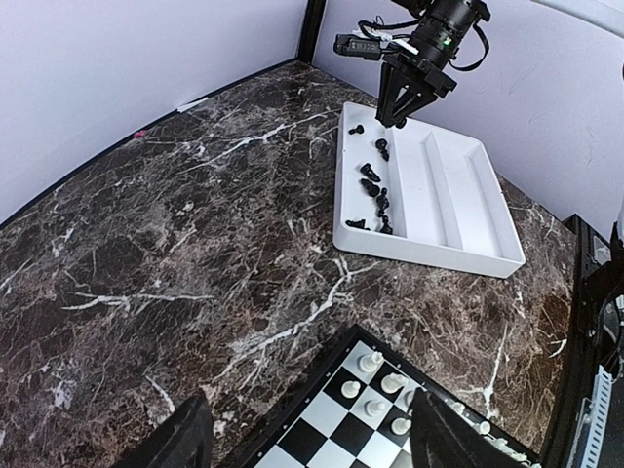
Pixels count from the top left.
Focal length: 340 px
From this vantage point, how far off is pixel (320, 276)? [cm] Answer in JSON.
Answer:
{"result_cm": 37.0}
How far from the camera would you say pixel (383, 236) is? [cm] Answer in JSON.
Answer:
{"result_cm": 36.8}
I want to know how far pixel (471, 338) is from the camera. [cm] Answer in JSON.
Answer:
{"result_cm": 35.2}
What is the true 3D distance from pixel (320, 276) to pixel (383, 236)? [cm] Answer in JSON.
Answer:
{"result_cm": 8.4}
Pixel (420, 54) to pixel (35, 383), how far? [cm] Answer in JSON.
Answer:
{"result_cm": 55.6}
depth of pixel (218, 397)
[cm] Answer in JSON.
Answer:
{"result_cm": 27.4}
